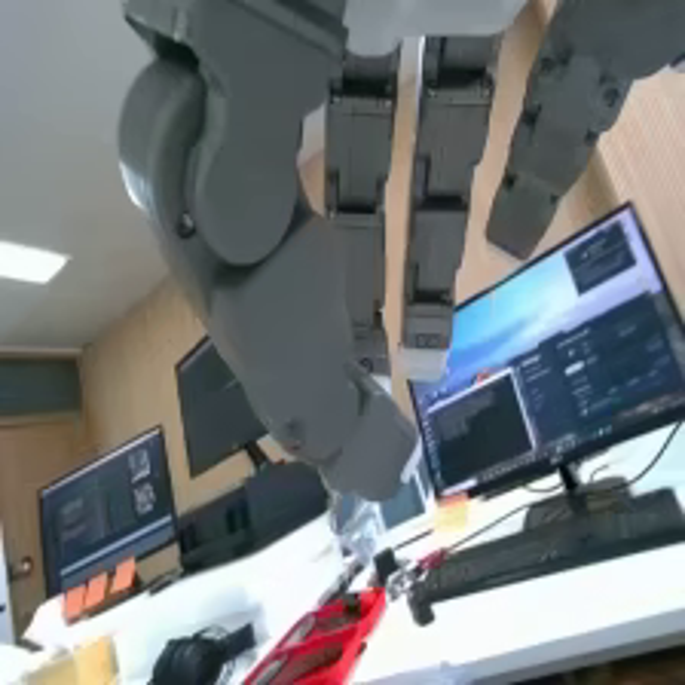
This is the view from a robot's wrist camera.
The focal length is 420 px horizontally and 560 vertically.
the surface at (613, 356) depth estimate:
0.802 meters
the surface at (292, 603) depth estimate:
1.039 meters
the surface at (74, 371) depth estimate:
4.091 meters
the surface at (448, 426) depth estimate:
0.969 meters
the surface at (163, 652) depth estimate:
0.806 meters
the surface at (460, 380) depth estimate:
0.966 meters
